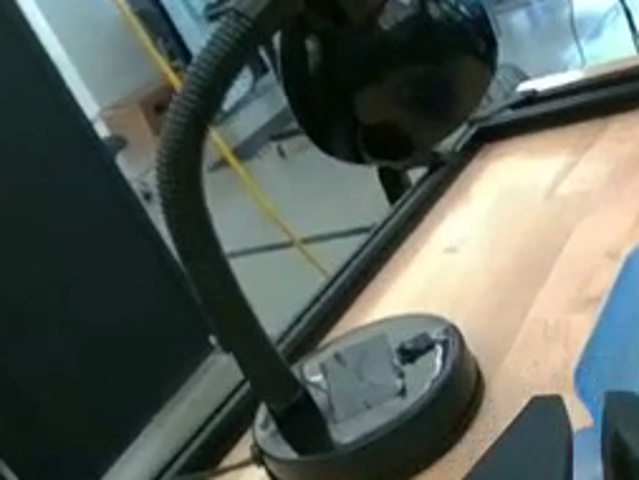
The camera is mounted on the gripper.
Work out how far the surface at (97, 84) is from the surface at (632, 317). That's roughly 203.2 in.
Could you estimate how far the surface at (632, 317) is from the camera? Looks like 15.2 in.
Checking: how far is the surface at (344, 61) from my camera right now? 17.5 in.
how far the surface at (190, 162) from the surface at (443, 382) ~6.5 in
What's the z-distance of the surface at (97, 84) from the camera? That's 207.0 in.
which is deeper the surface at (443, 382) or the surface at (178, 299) The surface at (178, 299), I'd say.
